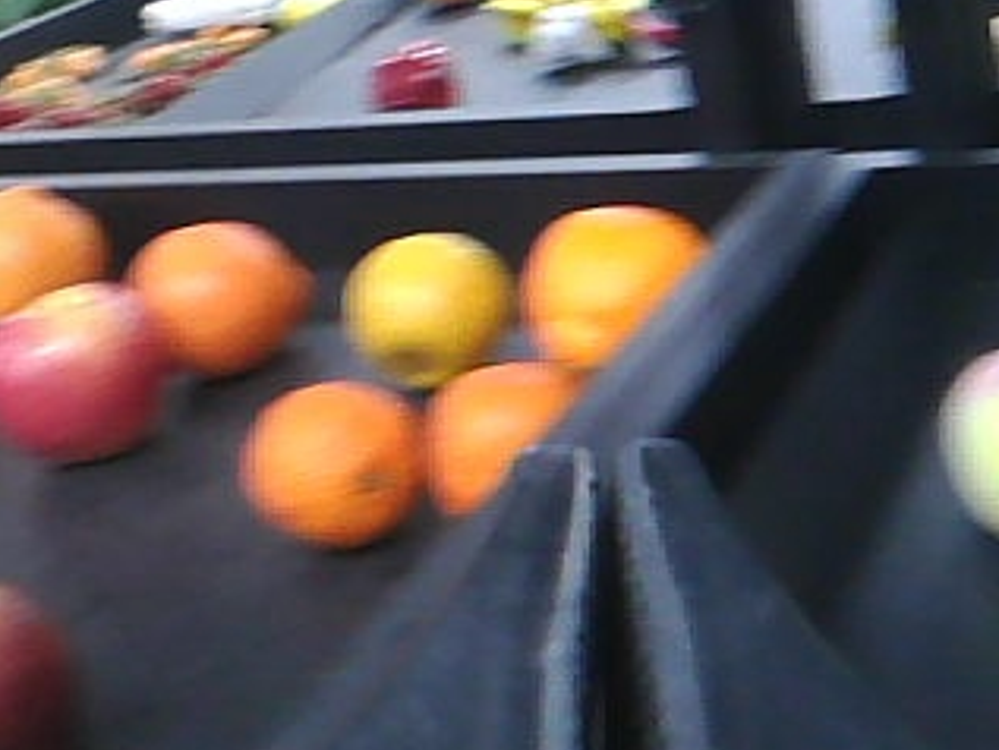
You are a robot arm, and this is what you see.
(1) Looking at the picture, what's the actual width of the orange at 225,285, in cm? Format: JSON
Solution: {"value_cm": 9}
